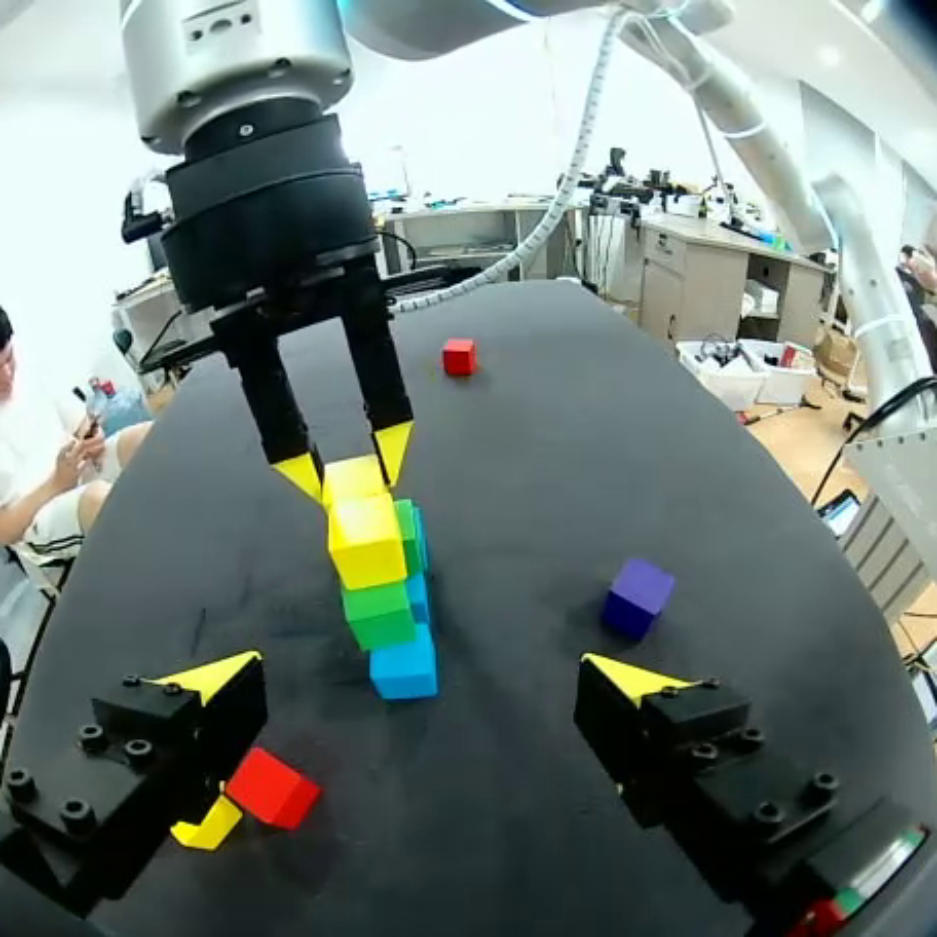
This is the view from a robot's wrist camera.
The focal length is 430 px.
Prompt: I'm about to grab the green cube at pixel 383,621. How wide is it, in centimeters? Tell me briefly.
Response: Maybe 3.0 centimeters.

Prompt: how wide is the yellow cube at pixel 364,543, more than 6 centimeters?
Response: nope

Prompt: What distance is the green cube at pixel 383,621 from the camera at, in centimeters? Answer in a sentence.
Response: That's 19.7 centimeters.

